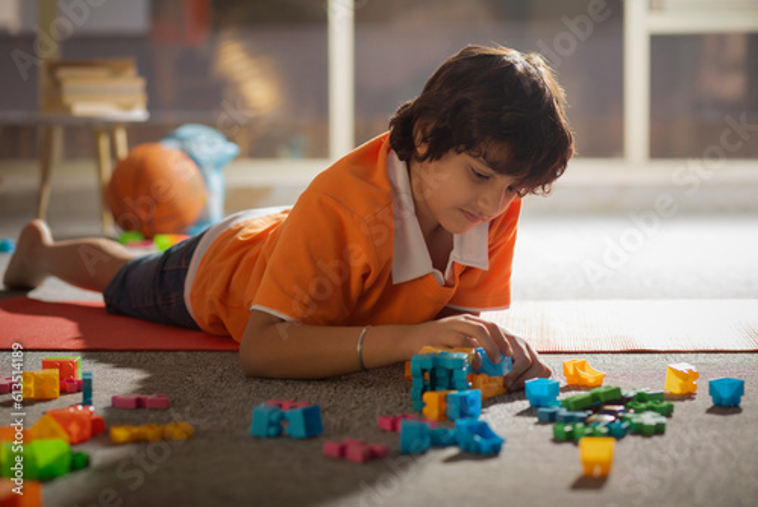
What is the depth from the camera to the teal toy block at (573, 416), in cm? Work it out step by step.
Edge pixels: (556, 412), (591, 415)
Real span across the view ≈ 3.4 cm
Apparent span = √((591 - 556)² + (415 - 412)²) = 35 px
Focal length ≈ 2230 px
Depth = focal length × real span / apparent span = 2230 × 3.4 / 35 = 216.6 cm
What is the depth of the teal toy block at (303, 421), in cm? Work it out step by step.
Edge pixels: (285, 428), (322, 422)
Real span across the view ≈ 3.7 cm
Apparent span = √((322 - 285)² + (428 - 422)²) = 37 px
Depth = focal length × real span / apparent span = 2230 × 3.7 / 37 = 223.0 cm
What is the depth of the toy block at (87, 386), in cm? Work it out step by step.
Edge pixels: (87, 370), (87, 405)
Real span across the view ≈ 3.6 cm
Apparent span = 405 - 370 = 35 px
Depth = focal length × real span / apparent span = 2230 × 3.6 / 35 = 229.4 cm
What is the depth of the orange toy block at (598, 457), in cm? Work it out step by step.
Edge pixels: (596, 437), (596, 477)
Real span across the view ≈ 3.8 cm
Apparent span = 477 - 437 = 40 px
Depth = focal length × real span / apparent span = 2230 × 3.8 / 40 = 211.8 cm
